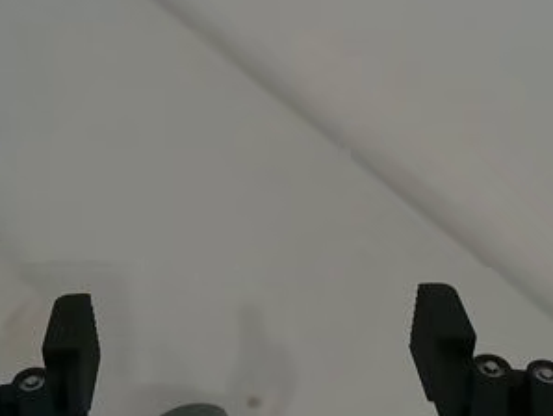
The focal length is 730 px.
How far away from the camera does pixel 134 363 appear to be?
0.950ft

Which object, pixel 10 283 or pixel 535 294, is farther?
pixel 535 294

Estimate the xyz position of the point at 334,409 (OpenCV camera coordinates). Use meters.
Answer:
(0.024, 0.084, 0.304)

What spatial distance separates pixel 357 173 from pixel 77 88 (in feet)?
0.53

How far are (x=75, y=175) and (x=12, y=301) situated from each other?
9.3cm

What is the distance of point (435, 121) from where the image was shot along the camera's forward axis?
0.38 m

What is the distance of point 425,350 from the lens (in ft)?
0.55

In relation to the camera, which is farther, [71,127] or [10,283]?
[71,127]

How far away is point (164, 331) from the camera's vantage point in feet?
1.00

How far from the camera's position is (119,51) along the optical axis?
424 mm

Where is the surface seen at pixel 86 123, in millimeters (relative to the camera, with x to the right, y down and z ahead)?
(-99, -44, 375)

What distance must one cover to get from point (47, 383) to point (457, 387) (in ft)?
0.28

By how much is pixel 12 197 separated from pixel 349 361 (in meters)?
0.17

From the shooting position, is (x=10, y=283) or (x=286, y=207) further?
(x=286, y=207)

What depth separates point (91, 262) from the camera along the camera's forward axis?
0.32 metres

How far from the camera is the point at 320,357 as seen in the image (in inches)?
12.64

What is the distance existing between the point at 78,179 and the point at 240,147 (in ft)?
0.30

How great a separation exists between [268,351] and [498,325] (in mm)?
124

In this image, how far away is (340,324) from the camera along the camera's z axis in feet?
1.11

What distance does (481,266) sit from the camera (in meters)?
0.39

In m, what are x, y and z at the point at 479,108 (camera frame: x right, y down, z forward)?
(0.097, -0.047, 0.359)
